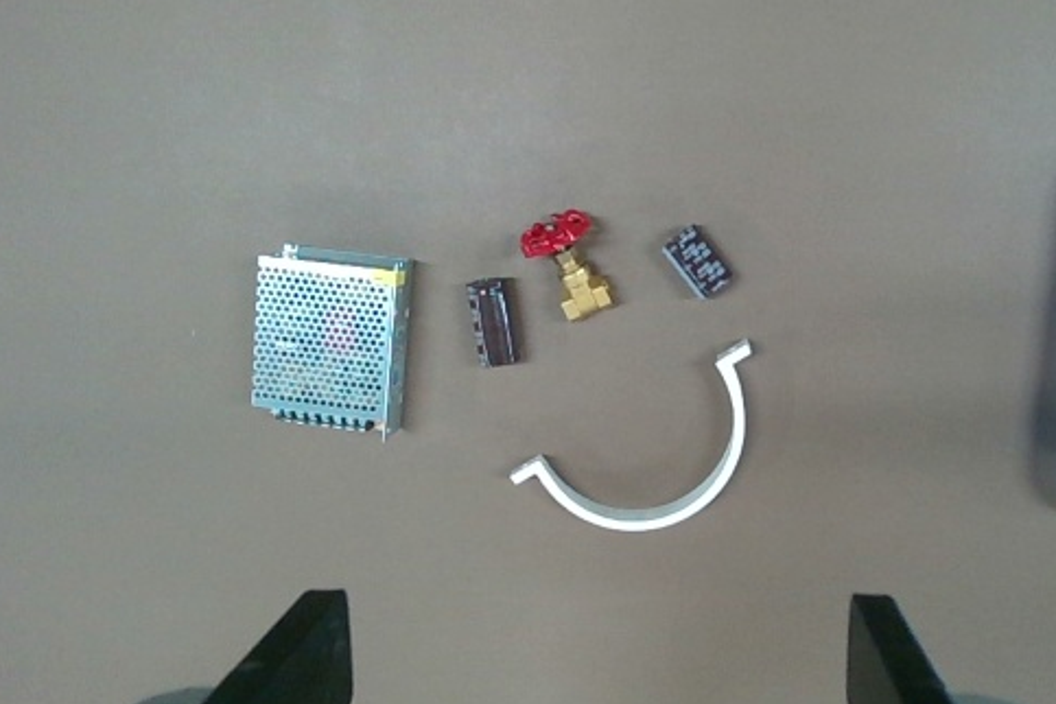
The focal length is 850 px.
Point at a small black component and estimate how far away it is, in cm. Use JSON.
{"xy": [691, 254], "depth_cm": 59.6}
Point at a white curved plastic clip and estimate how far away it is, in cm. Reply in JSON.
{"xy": [628, 519], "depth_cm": 63.1}
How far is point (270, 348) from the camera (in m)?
0.609
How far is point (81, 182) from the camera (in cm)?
62.7
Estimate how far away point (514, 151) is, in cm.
61.1
